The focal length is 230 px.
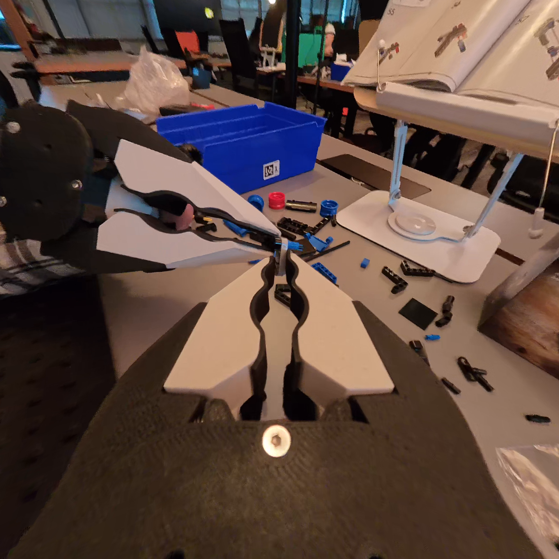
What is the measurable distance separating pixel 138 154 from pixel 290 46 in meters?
1.091

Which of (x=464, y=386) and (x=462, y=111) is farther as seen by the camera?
(x=462, y=111)

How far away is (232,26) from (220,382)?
2866mm

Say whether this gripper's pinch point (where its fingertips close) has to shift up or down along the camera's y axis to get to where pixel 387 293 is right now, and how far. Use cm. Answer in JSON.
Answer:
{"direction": "down", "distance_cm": 3.2}

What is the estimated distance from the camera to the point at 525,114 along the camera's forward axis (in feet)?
0.677

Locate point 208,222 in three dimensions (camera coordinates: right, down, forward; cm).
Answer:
(-11.4, -9.1, 37.4)

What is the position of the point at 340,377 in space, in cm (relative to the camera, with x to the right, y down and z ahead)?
(1.7, 2.8, 6.6)

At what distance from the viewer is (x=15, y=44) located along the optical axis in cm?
353.4

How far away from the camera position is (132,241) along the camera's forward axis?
13.6cm

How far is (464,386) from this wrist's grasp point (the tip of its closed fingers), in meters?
0.217

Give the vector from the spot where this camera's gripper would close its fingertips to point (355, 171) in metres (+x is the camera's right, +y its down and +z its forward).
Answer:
(0.181, -0.243, 0.406)

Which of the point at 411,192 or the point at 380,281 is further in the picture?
the point at 411,192

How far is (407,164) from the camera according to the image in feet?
6.968

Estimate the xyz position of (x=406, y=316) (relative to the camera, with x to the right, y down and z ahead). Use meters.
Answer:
(0.146, 0.043, 0.270)

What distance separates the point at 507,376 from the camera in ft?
0.741

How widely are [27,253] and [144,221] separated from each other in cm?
17.4

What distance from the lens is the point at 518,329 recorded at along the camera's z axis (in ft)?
0.750

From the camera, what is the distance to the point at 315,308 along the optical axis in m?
0.091

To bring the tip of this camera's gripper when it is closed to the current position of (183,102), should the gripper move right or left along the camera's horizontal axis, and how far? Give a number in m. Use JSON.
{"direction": "left", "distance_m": 0.319}

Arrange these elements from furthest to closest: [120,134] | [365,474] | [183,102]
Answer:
[183,102] > [120,134] > [365,474]

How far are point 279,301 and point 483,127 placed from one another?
279 mm

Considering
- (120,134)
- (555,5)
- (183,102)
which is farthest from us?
(183,102)

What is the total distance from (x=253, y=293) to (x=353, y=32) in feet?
9.872

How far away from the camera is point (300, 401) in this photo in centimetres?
20.9

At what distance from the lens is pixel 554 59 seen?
0.206 m

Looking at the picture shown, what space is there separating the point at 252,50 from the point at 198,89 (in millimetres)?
2532

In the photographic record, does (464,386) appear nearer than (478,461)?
No
